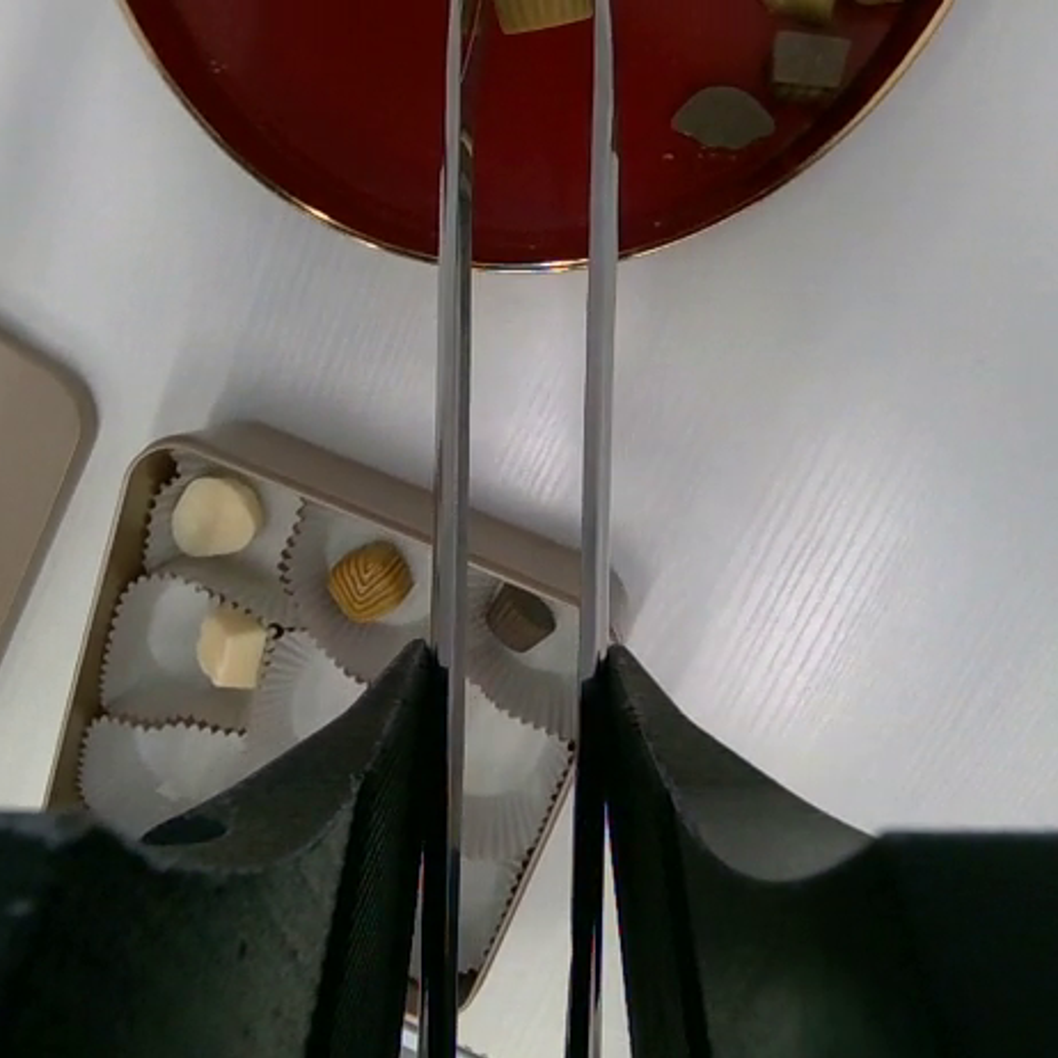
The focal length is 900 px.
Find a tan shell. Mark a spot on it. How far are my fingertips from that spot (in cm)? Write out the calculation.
Where the fingertips would meet: at (518, 657), depth: about 14.9 cm
Tan shell: at (372, 582), depth: about 34.4 cm
Forward = object depth - fingertip depth = 34.4 - 14.9 = 19.5 cm
Right of the fingertips: about -6.0 cm
Down from the fingertips: about -0.5 cm
Total distance = sqrt(forward^2 + right^2 + down^2) = sqrt(19.5^2 + (-6.0)^2 + (-0.5)^2) = 20.4 cm
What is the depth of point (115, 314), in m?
0.35
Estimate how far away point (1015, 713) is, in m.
0.34
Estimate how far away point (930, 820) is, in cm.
36.0
